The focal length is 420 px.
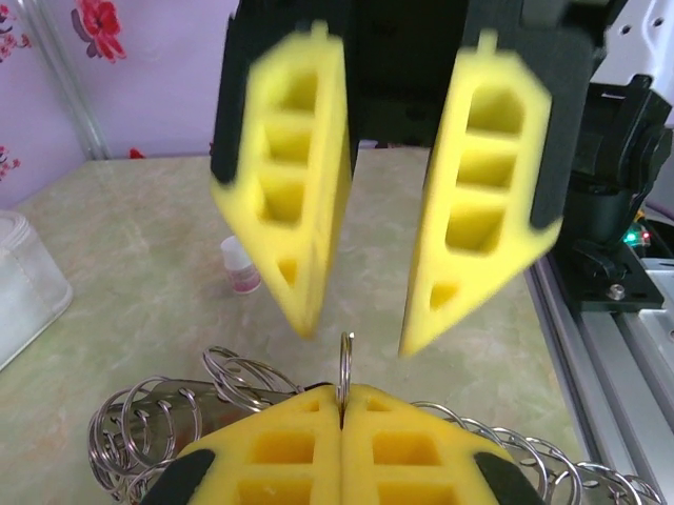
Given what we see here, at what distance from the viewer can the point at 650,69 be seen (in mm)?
289

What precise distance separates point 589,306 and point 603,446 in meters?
0.120

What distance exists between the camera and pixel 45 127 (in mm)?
705

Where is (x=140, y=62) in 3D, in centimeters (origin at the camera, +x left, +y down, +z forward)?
(33.7, -32.5, 70.2)

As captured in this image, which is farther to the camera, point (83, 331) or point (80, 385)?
point (83, 331)

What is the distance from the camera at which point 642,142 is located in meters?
0.298

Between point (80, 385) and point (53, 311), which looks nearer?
point (80, 385)

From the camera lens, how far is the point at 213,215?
537 mm

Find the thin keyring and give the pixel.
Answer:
[344,363]

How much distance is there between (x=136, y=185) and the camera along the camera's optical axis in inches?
25.54

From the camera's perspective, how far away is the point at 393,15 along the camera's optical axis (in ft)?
0.328

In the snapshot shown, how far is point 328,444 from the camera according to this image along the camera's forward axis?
6.6 cm

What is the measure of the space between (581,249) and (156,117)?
0.720 meters

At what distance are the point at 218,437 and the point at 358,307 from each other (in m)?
0.300

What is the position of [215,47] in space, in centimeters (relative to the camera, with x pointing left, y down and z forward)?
(19.9, -33.3, 67.0)

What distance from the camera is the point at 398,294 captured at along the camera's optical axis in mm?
373

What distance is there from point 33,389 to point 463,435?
0.375 meters

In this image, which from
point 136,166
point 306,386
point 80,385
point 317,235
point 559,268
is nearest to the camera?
point 317,235
